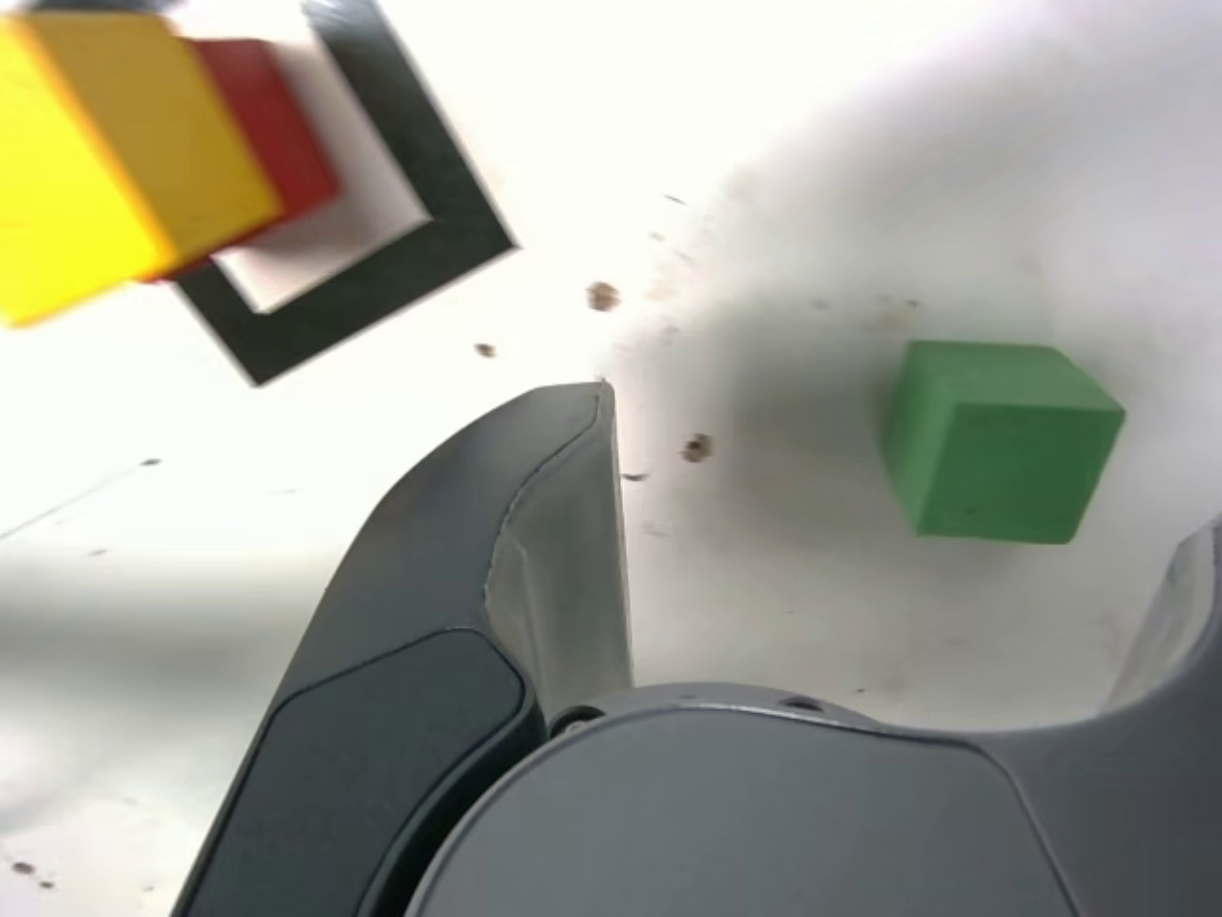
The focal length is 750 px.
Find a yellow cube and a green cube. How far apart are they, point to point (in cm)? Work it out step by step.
Yellow cube: pixel (115, 151), depth ≈ 12.3 cm
Green cube: pixel (999, 436), depth ≈ 17.8 cm
Difference across the image ≈ 18.2 cm
Depth difference = 17.8 − 12.3 = 5.5 cm
Distance = √(difference across the image² + depth difference²) = √(18.2² + 5.5²) = 19.0 cm
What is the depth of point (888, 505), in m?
0.236
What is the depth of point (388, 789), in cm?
6.1
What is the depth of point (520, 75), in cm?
18.3
